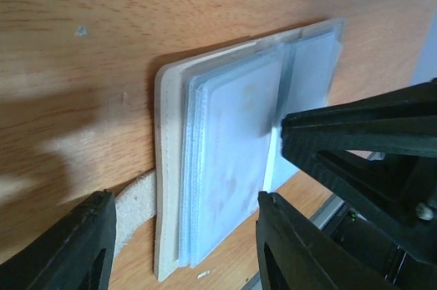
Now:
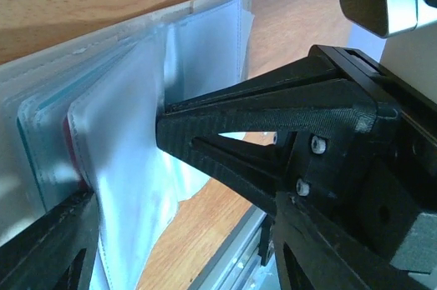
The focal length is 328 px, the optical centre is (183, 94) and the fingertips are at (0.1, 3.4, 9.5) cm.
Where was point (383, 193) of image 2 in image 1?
out of view
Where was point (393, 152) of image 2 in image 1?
out of view
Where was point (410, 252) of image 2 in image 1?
out of view
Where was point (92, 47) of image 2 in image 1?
[239, 53]
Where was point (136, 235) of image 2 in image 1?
[226, 205]
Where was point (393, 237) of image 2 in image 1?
out of view
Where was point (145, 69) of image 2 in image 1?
[266, 77]
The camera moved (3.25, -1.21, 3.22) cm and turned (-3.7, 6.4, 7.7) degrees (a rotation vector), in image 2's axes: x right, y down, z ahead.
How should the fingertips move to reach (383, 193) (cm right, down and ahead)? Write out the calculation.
In image 1: out of view, so can't triangulate
Estimated depth ≈ 10.9 cm
Right of the camera = (x − centre x) × depth / focal length = (383 − 183) × 10.9 / 328 = 6.6 cm
Down from the camera = (y − centre y) × depth / focal length = (193 − 94) × 10.9 / 328 = 3.3 cm
From the fingertips = (right, down, depth) − fingertips = (6.6, 3.3, 10.9) − (0.1, 3.4, 9.5) = (6.5, -0.1, 1.4) cm
Between the fingers? no
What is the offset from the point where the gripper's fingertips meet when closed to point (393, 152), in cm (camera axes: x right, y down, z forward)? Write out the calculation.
In image 1: out of view, so can't triangulate
Estimated depth ≈ 11.3 cm
Right of the camera = (x − centre x) × depth / focal length = (393 − 183) × 11.3 / 328 = 7.2 cm
Down from the camera = (y − centre y) × depth / focal length = (152 − 94) × 11.3 / 328 = 2.0 cm
From the fingertips = (right, down, depth) − fingertips = (7.2, 2.0, 11.3) − (0.1, 3.4, 9.5) = (7.1, -1.4, 1.8) cm
Between the fingers? no
